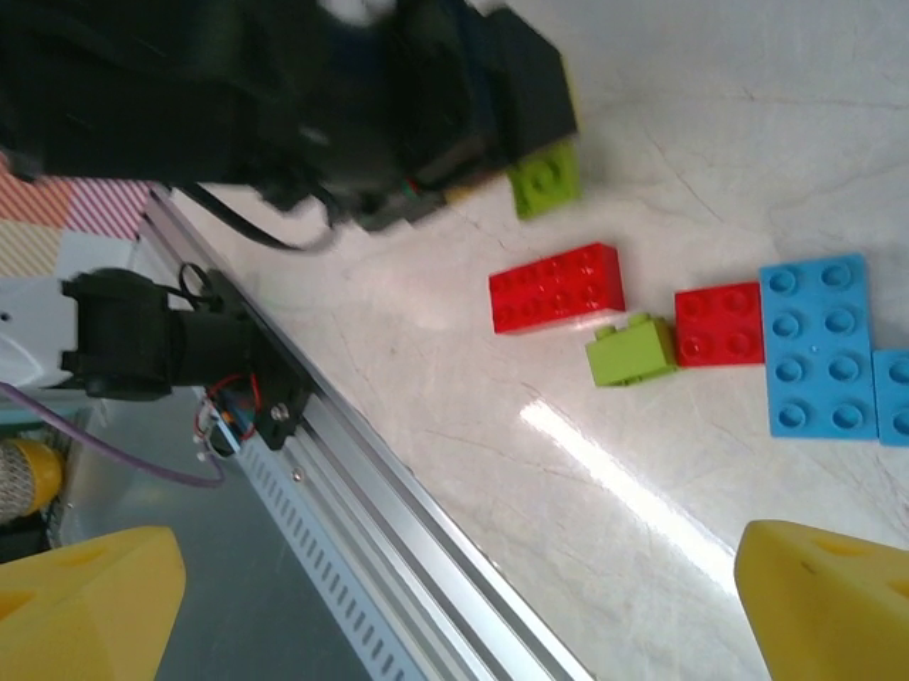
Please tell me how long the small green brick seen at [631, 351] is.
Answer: 35 mm.
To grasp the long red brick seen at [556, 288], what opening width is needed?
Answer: 32 mm.
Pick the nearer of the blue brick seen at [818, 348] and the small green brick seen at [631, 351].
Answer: The blue brick.
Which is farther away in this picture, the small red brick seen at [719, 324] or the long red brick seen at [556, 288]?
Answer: The long red brick.
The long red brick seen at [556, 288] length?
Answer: 66 mm.
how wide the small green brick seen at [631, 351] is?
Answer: 22 mm.
